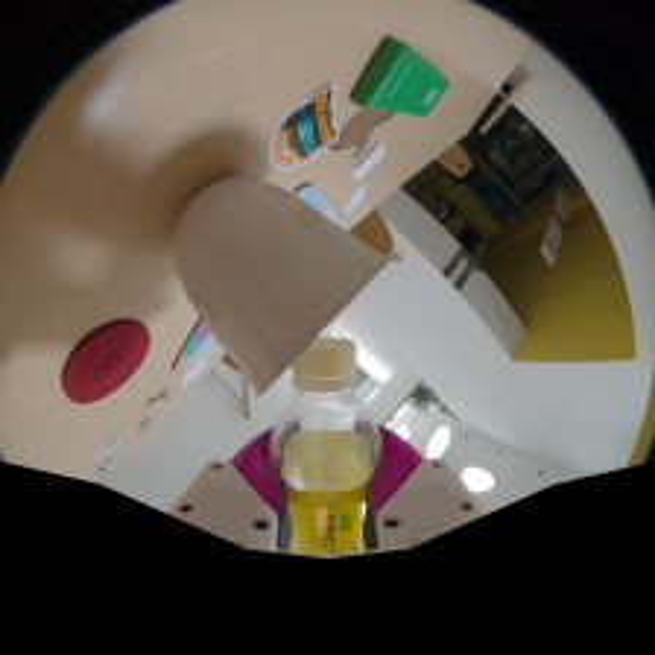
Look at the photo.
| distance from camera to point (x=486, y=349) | 3.34 m |
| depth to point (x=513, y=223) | 5.21 m |
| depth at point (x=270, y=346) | 0.09 m |
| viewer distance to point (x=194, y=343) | 0.26 m |
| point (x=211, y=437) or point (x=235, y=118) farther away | point (x=211, y=437) |
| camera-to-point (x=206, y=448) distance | 2.14 m |
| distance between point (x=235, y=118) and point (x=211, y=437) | 2.91 m |
